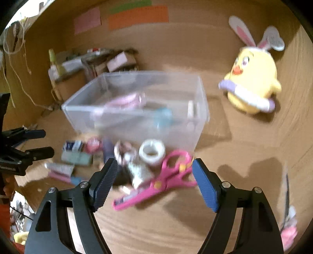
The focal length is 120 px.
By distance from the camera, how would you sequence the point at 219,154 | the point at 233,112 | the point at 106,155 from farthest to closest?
the point at 233,112, the point at 219,154, the point at 106,155

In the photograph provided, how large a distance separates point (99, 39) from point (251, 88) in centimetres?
50.3

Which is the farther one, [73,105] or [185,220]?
[73,105]

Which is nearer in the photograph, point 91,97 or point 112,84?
point 91,97

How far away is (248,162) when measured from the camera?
16.2 centimetres

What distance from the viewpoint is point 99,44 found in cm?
34.0

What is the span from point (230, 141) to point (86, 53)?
57.2 centimetres

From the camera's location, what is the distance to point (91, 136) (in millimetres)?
231

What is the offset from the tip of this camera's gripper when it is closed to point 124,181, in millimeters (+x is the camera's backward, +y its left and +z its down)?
(-10, 38, 28)

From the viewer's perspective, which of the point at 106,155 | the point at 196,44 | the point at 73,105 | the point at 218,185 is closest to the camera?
the point at 218,185

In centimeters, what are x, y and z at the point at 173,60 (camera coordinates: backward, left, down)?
(-33.8, -6.2, -22.4)

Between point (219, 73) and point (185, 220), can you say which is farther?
point (219, 73)

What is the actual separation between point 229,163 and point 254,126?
145mm

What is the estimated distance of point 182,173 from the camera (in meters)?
0.156

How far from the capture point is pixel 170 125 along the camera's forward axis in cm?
15.9

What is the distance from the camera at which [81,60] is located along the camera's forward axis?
251mm

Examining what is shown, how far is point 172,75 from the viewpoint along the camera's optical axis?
25.5 centimetres

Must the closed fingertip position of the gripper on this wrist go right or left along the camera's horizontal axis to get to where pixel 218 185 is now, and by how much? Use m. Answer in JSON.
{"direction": "right", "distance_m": 0.043}

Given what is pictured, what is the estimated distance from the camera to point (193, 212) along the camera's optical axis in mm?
123

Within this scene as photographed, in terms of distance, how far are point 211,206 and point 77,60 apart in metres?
0.410

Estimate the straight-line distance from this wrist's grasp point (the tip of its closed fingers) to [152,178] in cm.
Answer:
3.0

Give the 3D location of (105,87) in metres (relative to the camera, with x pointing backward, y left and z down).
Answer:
(-0.315, 0.139, -0.122)

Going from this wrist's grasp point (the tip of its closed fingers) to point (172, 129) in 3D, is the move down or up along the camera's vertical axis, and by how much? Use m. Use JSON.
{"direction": "up", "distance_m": 0.037}

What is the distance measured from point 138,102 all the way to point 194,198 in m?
0.199

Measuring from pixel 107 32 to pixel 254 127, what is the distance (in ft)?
1.759

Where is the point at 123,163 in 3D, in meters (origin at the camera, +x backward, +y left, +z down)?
(-0.153, 0.040, 0.044)

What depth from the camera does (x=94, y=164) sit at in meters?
0.183
